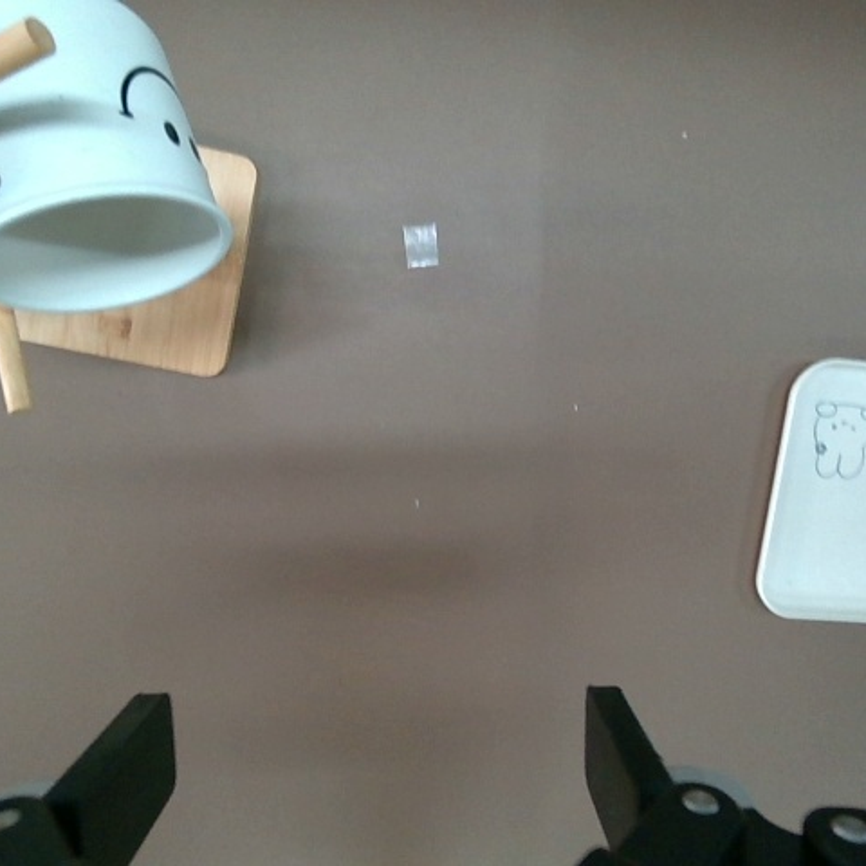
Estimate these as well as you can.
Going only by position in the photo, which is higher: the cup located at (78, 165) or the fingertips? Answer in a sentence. The cup located at (78, 165) is higher in the photo.
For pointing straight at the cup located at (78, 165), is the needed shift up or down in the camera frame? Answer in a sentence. The answer is up.
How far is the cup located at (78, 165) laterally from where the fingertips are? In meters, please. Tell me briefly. Roughly 0.10 meters to the left.
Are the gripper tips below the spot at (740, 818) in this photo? No.
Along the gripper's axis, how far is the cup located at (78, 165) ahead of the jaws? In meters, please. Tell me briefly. Roughly 0.07 meters ahead of the tips.
